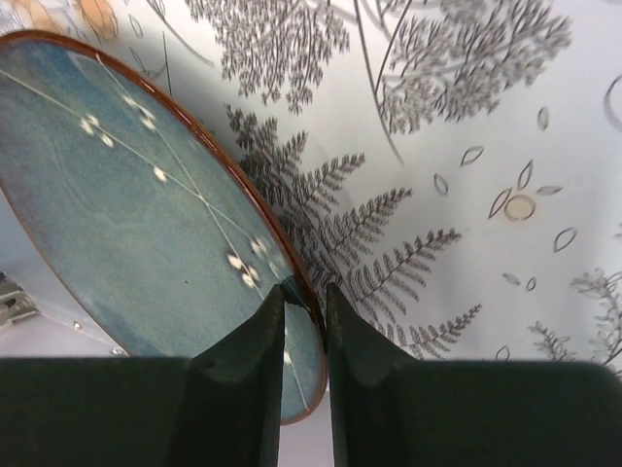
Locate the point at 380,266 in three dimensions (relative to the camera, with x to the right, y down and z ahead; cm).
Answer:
(2.5, 1.0, 14.0)

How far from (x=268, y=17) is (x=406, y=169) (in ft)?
0.194

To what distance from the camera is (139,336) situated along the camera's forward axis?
23.5 cm

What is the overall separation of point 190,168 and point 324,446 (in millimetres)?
176

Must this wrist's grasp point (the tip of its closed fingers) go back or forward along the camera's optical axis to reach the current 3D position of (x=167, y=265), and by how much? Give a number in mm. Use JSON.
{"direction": "forward", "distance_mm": 45}

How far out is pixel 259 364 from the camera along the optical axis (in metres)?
0.069

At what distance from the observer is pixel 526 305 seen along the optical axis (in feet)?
0.387

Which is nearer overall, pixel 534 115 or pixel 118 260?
pixel 534 115

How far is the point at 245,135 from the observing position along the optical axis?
0.453ft

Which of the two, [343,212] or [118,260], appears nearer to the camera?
[343,212]

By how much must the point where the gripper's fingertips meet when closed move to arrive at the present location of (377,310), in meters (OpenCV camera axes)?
(0.028, 0.010, 0.005)

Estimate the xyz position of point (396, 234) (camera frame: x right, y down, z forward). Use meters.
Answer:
(0.028, -0.001, 0.129)

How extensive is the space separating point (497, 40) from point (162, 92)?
0.093 meters

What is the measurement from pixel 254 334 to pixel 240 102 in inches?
3.19

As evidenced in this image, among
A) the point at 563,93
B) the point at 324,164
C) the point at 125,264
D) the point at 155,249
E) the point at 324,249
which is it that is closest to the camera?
the point at 563,93

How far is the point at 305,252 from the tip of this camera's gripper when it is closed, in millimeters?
15

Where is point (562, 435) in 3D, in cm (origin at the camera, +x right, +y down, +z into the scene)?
(2.0, 1.5, 3.0)

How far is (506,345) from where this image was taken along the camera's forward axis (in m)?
0.130

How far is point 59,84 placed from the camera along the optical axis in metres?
0.137

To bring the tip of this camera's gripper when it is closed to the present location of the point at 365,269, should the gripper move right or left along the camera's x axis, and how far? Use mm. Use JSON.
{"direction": "right", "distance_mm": 22}

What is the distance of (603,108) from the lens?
8.1cm

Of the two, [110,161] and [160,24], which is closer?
[160,24]

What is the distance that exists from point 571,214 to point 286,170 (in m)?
0.088

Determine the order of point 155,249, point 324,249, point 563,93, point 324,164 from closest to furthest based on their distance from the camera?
point 563,93, point 324,164, point 324,249, point 155,249

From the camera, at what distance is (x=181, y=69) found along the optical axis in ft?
0.446

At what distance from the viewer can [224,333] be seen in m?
0.202

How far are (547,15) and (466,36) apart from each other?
16mm
